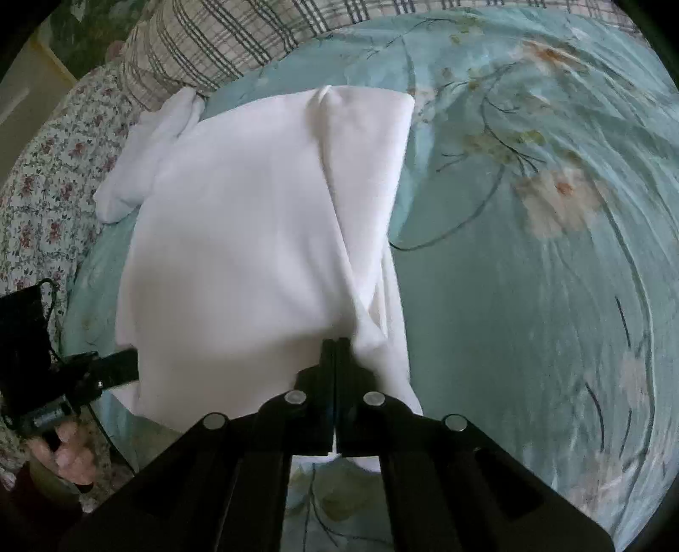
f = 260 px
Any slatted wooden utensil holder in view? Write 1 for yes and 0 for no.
0
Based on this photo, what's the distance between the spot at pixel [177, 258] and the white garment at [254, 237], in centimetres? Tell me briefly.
About 6 centimeters apart.
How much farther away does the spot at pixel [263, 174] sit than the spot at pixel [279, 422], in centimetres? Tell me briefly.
9 centimeters.
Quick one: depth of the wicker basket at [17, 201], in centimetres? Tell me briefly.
There isn't a wicker basket in this view.
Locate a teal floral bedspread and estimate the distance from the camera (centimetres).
[530, 297], 9 centimeters
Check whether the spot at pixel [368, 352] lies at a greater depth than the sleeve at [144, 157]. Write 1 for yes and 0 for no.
0
